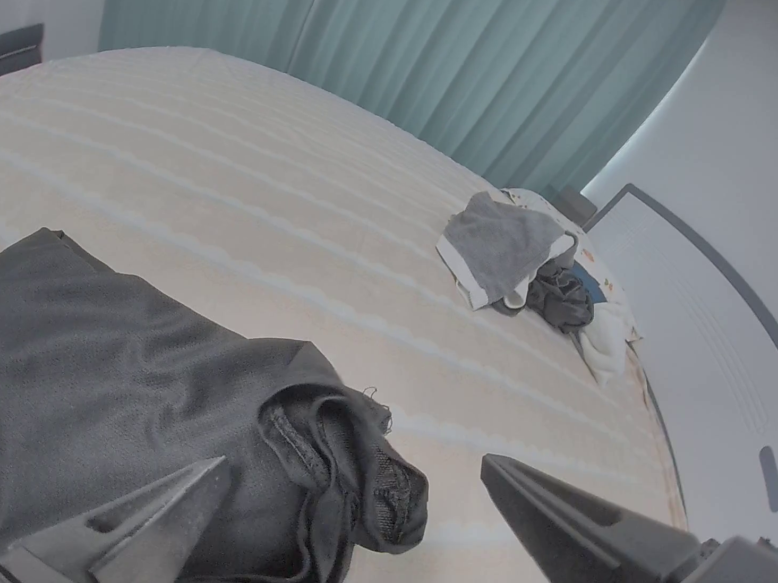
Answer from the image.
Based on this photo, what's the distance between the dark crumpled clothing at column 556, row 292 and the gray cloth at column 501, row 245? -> They're about 14.5 centimeters apart.
